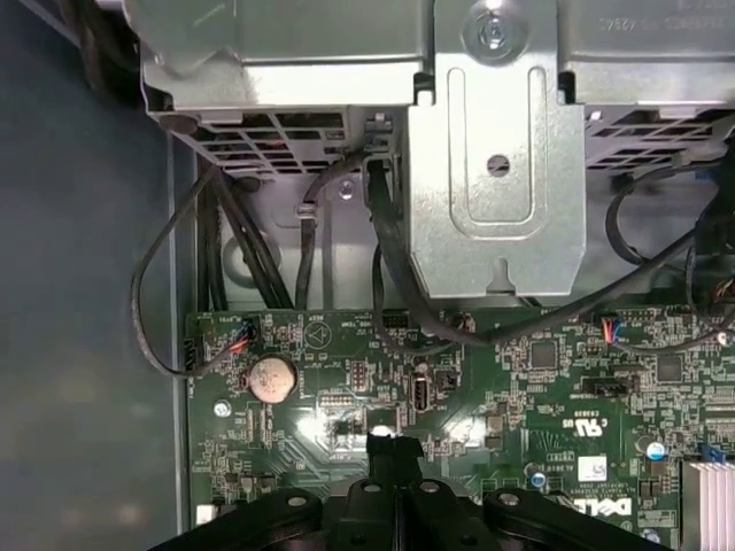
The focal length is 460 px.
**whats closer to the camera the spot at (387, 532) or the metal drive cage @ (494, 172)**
the spot at (387, 532)

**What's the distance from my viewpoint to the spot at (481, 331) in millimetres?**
approximately 209 millimeters

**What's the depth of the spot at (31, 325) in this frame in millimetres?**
approximately 117 millimeters

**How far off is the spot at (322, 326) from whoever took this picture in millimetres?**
approximately 209 millimeters

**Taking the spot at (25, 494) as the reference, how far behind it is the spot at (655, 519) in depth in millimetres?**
approximately 98 millimeters

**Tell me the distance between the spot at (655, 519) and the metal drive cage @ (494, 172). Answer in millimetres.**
approximately 193 millimeters

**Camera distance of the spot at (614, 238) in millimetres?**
approximately 197 millimeters

